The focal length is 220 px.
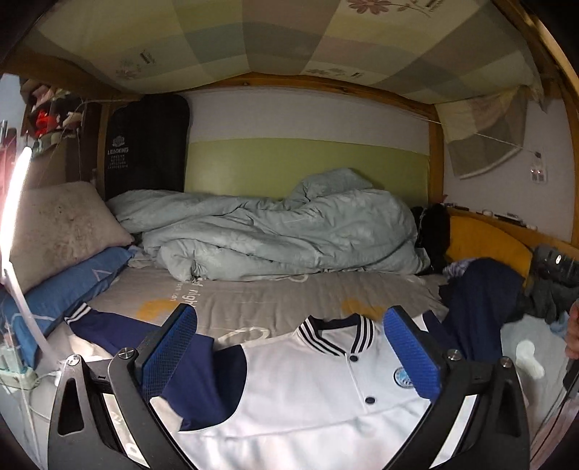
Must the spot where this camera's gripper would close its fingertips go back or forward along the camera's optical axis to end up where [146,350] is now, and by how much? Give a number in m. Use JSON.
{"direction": "back", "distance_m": 0.065}

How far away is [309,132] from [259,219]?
0.557m

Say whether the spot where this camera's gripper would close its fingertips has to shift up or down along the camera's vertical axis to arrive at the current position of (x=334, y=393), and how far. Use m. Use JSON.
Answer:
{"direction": "down", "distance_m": 0.227}

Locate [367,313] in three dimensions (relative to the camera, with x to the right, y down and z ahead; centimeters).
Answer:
(21.8, 19.9, 56.1)

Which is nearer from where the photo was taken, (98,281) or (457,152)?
(98,281)

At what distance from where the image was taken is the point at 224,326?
0.511 m

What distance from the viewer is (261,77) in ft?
2.912

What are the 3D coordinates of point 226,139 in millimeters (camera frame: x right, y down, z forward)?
(-306, -509, 1001)

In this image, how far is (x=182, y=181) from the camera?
1.017 m

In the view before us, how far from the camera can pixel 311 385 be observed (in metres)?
0.333

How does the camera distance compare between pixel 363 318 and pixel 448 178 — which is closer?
pixel 363 318

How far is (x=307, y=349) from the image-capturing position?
0.429 meters

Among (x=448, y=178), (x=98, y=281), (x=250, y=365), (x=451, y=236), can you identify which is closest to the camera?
(x=250, y=365)

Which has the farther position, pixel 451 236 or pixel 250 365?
pixel 451 236

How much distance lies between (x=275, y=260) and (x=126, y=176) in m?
0.901

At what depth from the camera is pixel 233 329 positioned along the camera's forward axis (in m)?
0.504

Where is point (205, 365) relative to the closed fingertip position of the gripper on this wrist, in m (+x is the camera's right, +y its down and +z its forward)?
(-0.150, 0.192, 0.210)

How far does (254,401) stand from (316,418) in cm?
10.5

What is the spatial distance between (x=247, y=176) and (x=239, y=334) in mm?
793

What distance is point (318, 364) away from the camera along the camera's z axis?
1.262 ft

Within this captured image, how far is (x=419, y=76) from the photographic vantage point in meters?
0.597

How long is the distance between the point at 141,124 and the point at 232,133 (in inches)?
19.48

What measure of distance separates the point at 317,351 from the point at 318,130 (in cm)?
102.5

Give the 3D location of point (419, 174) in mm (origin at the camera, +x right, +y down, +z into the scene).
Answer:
(826, -421, 1174)

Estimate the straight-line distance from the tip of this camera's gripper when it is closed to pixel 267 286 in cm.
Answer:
60.1

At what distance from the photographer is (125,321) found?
43.0 centimetres

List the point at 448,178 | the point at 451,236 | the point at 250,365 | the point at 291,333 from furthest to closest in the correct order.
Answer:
the point at 448,178 > the point at 451,236 > the point at 291,333 > the point at 250,365
